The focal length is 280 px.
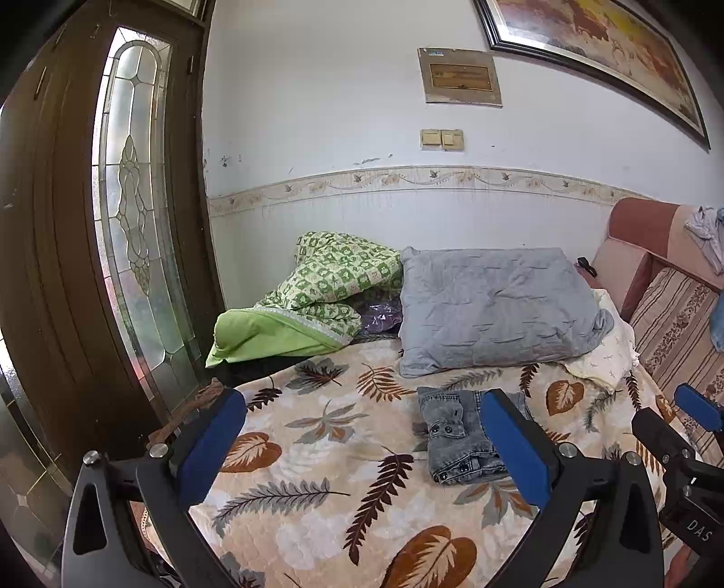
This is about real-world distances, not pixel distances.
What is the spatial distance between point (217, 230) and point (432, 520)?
139.6 centimetres

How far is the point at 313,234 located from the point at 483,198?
700 mm

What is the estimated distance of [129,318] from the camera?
28.08 inches

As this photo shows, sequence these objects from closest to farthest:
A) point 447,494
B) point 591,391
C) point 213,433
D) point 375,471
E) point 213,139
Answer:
point 213,433
point 447,494
point 375,471
point 591,391
point 213,139

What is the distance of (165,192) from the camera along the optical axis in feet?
2.717

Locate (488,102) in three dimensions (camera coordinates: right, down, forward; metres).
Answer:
(0.525, -0.857, 0.811)

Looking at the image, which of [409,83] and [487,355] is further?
[409,83]

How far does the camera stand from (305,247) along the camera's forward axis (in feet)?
3.475

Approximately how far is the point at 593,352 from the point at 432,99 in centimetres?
107.5

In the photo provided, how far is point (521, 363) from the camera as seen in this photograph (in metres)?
0.683

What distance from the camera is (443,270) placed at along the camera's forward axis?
31.81 inches

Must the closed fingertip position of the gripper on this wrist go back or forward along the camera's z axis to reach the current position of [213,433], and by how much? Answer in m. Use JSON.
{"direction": "back", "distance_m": 0.051}

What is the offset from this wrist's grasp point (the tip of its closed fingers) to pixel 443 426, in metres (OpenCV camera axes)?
(0.148, 0.171, 0.321)

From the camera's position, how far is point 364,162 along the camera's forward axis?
3.289 feet

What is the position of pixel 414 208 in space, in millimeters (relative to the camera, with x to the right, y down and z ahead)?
(213, -408, 1040)

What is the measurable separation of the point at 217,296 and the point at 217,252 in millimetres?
232

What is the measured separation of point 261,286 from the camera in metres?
1.270

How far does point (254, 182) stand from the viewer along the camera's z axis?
1.095 m

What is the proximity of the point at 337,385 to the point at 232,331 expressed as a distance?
318 millimetres

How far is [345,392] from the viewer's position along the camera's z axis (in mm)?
672

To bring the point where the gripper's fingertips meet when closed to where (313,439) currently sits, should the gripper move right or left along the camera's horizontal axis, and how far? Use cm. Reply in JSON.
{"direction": "left", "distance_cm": 9.7}

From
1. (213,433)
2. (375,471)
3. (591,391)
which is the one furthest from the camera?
(591,391)

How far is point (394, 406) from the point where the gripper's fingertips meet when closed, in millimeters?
524

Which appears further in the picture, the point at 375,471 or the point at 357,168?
the point at 357,168

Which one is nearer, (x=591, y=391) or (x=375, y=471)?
(x=375, y=471)

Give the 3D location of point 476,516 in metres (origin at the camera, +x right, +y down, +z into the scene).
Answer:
(0.180, 0.319, 0.319)

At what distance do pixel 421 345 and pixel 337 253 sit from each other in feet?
1.406
